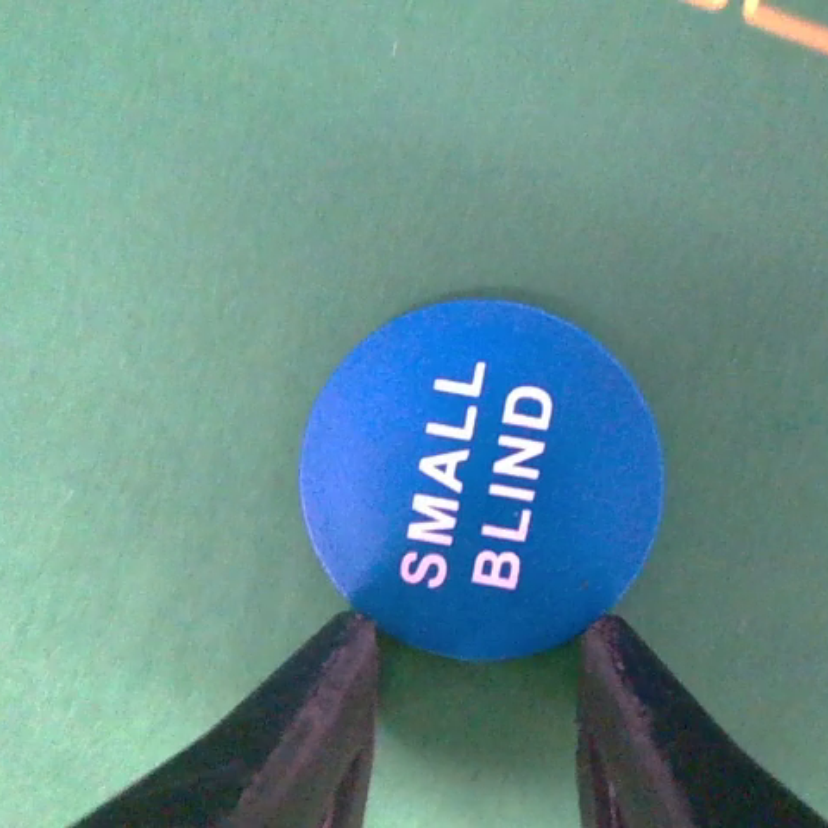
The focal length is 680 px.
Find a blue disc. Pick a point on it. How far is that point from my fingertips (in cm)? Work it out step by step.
Where the fingertips would meet: at (486, 652), depth ≈ 9.5 cm
Blue disc: at (483, 475), depth ≈ 8.6 cm
Ahead = object depth − fingertip depth = 8.6 − 9.5 = -0.9 cm
Right of the fingertips ≈ 0.0 cm
Down from the fingertips ≈ -2.6 cm
Total distance = √(ahead² + right² + down²) = √((-0.9)² + 0.0² + (-2.6)²) = 2.8 cm
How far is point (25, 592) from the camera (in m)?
0.10
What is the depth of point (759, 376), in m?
0.09
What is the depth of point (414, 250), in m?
0.09
